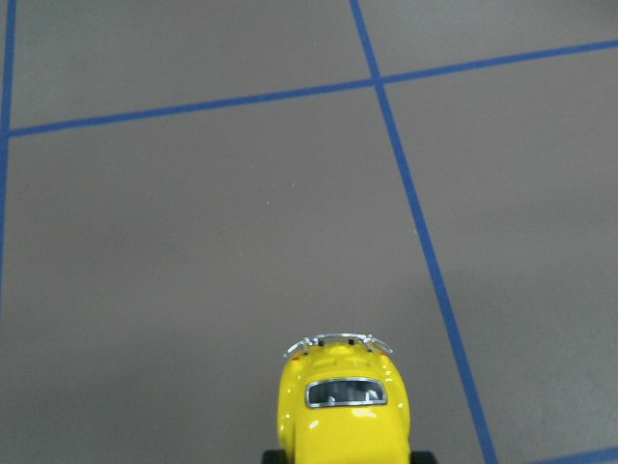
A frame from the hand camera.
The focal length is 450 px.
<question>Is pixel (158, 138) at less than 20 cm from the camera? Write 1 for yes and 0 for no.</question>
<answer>0</answer>
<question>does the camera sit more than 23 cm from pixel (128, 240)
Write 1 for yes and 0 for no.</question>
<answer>1</answer>
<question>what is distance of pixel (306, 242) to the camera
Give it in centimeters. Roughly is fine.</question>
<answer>That's 42 cm.</answer>
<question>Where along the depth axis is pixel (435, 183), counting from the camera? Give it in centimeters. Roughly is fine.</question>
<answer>Depth: 44 cm.</answer>
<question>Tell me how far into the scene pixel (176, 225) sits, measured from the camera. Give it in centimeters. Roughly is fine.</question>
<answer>Roughly 43 cm from the viewpoint.</answer>
